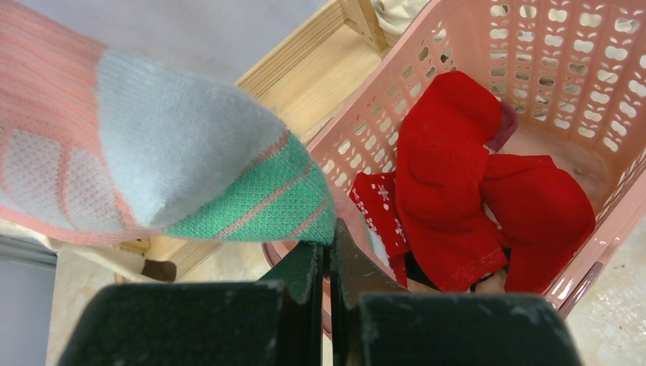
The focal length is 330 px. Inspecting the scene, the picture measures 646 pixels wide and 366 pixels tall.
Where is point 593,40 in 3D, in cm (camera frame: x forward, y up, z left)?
(24.5, 10.7, -20.0)

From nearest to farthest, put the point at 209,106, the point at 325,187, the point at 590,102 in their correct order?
the point at 209,106
the point at 325,187
the point at 590,102

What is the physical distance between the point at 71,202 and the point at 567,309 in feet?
0.662

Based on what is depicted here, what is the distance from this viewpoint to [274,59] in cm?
58.4

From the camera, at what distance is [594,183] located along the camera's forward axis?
0.310m

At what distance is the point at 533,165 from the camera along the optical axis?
261 mm

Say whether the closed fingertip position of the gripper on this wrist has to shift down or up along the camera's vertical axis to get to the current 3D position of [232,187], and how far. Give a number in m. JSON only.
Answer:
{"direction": "up", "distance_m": 0.018}

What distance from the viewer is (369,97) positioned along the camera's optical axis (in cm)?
27.9

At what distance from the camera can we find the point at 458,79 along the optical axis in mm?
312

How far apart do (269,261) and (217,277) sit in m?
0.280

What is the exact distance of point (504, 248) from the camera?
28.7 centimetres

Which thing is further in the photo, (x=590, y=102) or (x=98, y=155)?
(x=590, y=102)

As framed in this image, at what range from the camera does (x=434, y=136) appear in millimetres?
290

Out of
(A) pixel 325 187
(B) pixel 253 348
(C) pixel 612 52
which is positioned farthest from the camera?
(C) pixel 612 52

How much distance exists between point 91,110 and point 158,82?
0.80 inches

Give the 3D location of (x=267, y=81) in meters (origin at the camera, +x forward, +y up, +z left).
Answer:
(0.601, 0.186, 0.112)

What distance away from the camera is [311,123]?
52.4cm

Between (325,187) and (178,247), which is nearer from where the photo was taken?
(325,187)

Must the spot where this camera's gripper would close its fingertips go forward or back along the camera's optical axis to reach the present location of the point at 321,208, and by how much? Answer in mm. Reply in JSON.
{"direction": "back", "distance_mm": 40}

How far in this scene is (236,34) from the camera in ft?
1.972

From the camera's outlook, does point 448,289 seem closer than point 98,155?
No

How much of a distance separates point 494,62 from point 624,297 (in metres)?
0.235

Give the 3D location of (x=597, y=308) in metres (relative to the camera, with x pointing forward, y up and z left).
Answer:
(0.275, -0.106, -0.227)

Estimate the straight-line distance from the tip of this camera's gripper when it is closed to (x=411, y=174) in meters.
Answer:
0.160

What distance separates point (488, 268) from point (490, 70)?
7.73 inches

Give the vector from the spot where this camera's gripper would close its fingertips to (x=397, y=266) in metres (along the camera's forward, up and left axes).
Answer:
(0.134, -0.052, -0.059)

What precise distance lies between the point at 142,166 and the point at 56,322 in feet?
2.403
